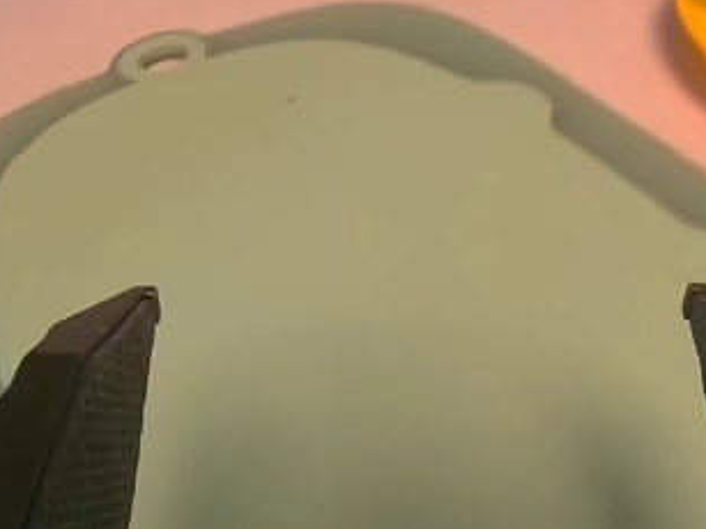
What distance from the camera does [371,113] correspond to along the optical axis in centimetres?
30.5

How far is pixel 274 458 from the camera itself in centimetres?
21.3

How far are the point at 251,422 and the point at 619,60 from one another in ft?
0.626

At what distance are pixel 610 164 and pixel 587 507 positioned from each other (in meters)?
0.119

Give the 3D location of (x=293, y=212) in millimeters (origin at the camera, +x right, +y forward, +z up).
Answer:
(-18, 273, 16)

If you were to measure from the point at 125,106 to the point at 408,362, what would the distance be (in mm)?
152

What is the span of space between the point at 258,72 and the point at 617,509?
202mm

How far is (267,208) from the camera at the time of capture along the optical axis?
0.903 ft

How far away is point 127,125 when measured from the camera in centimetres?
31.0

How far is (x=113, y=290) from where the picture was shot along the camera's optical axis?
10.06 inches

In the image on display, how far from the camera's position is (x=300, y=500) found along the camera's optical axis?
8.05 inches

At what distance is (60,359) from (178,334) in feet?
0.466

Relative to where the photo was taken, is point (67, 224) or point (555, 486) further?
point (67, 224)

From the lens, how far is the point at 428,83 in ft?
1.033

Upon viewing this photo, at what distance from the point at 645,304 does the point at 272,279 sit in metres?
0.100

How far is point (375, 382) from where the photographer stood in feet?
0.743

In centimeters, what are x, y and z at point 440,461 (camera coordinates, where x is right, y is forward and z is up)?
(2.0, 20.8, -4.5)

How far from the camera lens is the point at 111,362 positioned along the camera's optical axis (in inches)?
4.28

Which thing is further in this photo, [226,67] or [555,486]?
[226,67]

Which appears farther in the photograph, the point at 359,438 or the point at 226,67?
the point at 226,67

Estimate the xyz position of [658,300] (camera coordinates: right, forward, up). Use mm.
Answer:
(79, 234, -9)
